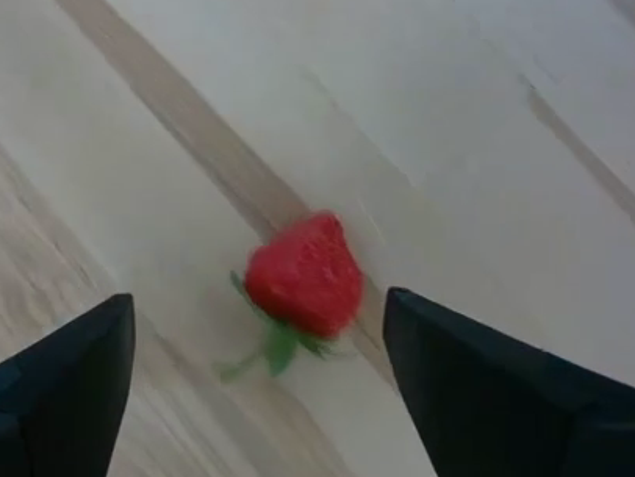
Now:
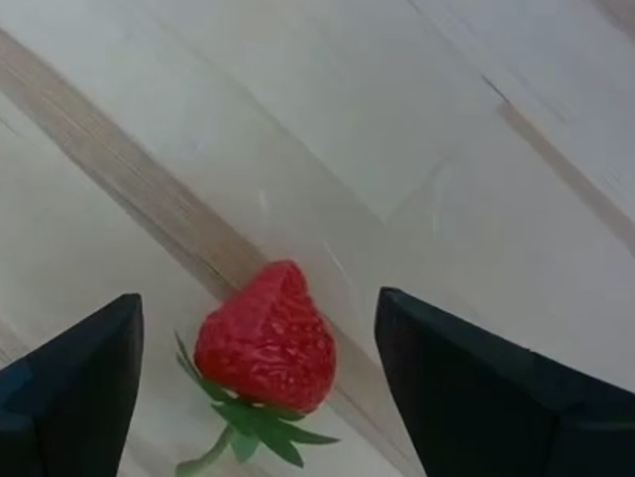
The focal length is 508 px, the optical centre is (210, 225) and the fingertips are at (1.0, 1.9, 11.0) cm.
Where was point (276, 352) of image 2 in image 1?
[309, 281]
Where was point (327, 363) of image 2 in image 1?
[353, 296]
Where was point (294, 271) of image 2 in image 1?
[333, 220]
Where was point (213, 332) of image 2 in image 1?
[260, 260]
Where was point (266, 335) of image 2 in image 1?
[303, 266]
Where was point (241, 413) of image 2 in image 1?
[276, 331]
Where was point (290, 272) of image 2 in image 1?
[329, 221]
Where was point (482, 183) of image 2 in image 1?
[507, 165]
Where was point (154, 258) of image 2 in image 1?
[215, 204]
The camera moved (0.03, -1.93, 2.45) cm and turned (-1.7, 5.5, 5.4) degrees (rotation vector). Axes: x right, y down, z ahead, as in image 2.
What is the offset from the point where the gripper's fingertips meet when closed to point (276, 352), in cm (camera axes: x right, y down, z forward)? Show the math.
In image 1: (309, 281)
Lens distortion: small
Without the rotation = (309, 281) rotated by (1.7, -5.5, -5.4) degrees = (263, 258)
Disparity in y = 258 − 352 = -94 px
Pixels from centre = 258 − 225 = 33 px
Depth = (focal length × move down − pixels from centre × move ahead) ÷ disparity = (508 × (-1.93) − 33 × 2.45) ÷ (-94) = (-980.44 − 80.85) ÷ (-94) = -1061.29 ÷ (-94) = 11.3 cm
Right of the camera = (x − centre x) × depth ÷ focal length = (276 − 210) × 11.3 ÷ 508 = 1.5 cm
Down from the camera = (y − centre y) × depth ÷ focal length = (352 − 225) × 11.3 ÷ 508 = 2.8 cm
Offset = (right, down, depth) − fingertips = (1.5, 2.8, 11.3) − (1.0, 1.9, 11.0) = (0.5, 0.9, 0.3) cm
Between the fingers? yes
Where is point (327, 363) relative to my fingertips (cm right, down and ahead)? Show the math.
In image 1: (353, 296)
Lens distortion: small
Without the rotation = (353, 296) rotated by (1.7, -5.5, -5.4) degrees = (306, 268)
Disparity in y = 268 − 363 = -95 px
Pixels from centre = 268 − 225 = 43 px
Depth = (focal length × move down − pixels from centre × move ahead) ÷ disparity = (508 × (-1.93) − 43 × 2.45) ÷ (-95) = (-980.44 − 105.35) ÷ (-95) = -1085.79 ÷ (-95) = 11.4 cm
Right of the camera = (x − centre x) × depth ÷ focal length = (327 − 210) × 11.4 ÷ 508 = 2.6 cm
Down from the camera = (y − centre y) × depth ÷ focal length = (363 − 225) × 11.4 ÷ 508 = 3.1 cm
Offset = (right, down, depth) − fingertips = (2.6, 3.1, 11.4) − (1.0, 1.9, 11.0) = (1.6, 1.2, 0.4) cm
Between the fingers? maybe
